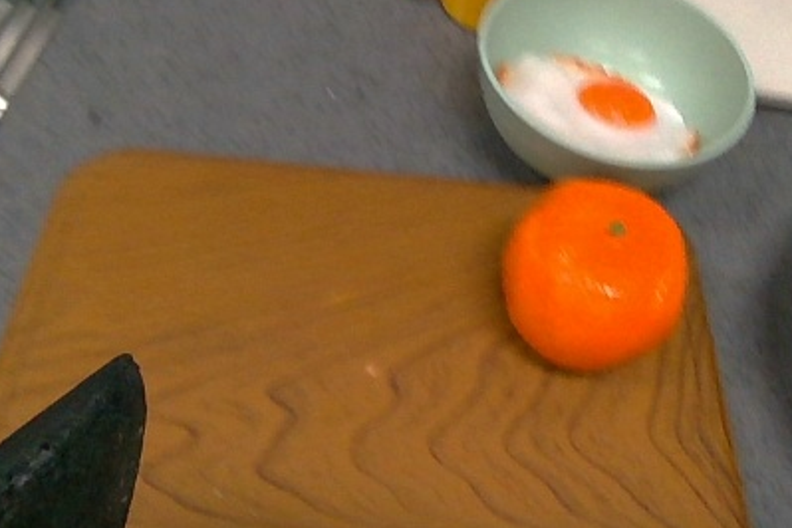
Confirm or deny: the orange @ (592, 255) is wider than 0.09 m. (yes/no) No
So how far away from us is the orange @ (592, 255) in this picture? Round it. 12 in
